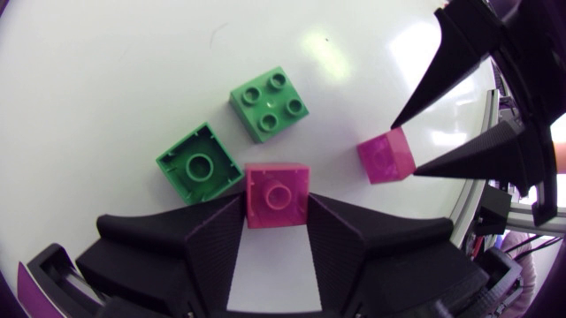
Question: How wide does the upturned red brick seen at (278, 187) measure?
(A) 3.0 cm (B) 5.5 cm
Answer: (A)

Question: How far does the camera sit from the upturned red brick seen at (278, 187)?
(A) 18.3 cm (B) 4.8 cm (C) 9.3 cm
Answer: (C)

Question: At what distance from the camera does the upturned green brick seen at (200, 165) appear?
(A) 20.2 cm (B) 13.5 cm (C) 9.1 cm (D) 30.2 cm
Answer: (C)

